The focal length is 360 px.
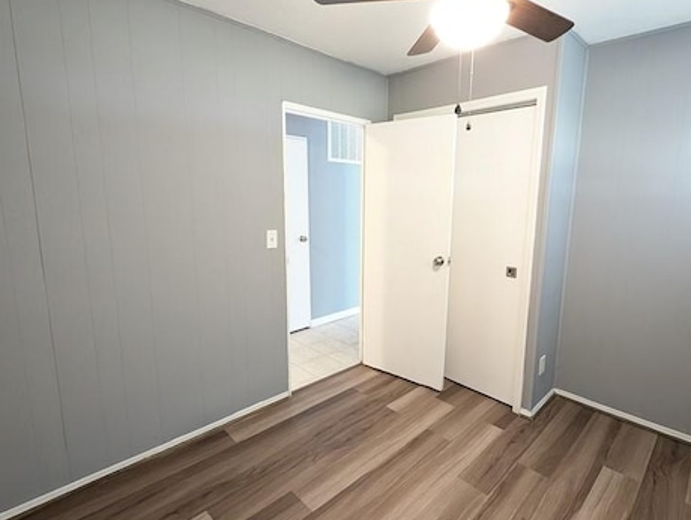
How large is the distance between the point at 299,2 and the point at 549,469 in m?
2.67

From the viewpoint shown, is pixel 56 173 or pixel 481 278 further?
pixel 481 278

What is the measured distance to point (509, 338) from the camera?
229 cm

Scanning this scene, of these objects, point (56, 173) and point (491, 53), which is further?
point (491, 53)

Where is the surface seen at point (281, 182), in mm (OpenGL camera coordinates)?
(-372, 487, -2300)

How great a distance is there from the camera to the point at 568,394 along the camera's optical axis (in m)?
2.38

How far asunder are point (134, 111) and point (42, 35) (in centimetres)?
38

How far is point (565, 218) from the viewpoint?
2.18 metres

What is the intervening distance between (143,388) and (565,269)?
2.57m

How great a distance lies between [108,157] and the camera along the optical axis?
1.75 meters

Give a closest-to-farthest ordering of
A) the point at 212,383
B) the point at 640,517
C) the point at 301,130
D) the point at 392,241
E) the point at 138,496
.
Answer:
1. the point at 640,517
2. the point at 138,496
3. the point at 212,383
4. the point at 392,241
5. the point at 301,130

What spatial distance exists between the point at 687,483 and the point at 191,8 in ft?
11.2

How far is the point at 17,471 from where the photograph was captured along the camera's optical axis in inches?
68.2

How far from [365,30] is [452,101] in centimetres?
77

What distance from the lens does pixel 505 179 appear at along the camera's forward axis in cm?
219

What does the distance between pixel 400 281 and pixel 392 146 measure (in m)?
0.99

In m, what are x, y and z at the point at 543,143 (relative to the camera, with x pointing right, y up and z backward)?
(1.16, 0.68, -1.97)

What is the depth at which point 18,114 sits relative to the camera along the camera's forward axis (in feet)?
5.08

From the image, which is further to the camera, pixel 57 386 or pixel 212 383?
pixel 212 383

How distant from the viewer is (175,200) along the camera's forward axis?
194 cm

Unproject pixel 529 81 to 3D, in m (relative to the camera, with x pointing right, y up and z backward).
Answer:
(1.09, 1.04, -1.98)

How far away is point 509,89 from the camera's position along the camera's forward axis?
207cm

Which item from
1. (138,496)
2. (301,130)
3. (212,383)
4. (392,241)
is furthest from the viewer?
(301,130)
